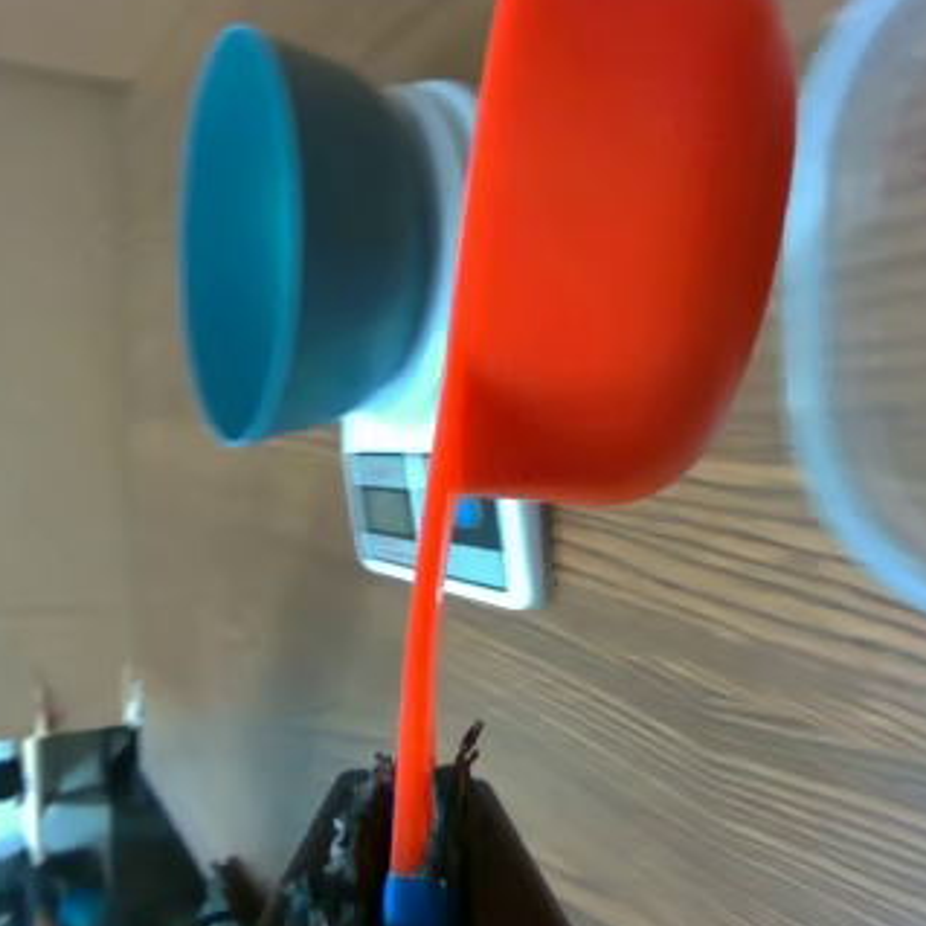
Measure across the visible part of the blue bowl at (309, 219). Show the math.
Physical span ≈ 13.4 cm
Opposite edges: (309, 53), (309, 425)
Apparent span = 425 - 53 = 372 px
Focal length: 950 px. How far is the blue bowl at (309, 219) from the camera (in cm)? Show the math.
Distance = focal length · physical span / apparent span = 950 · 13.4 / 372 = 34.2 cm
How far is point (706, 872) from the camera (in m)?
0.301
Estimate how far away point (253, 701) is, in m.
0.720
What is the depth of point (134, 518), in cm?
110.7
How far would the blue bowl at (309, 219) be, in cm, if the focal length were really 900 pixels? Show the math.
Distance = focal length · physical span / apparent span = 900 · 13.4 / 372 = 32.4 cm
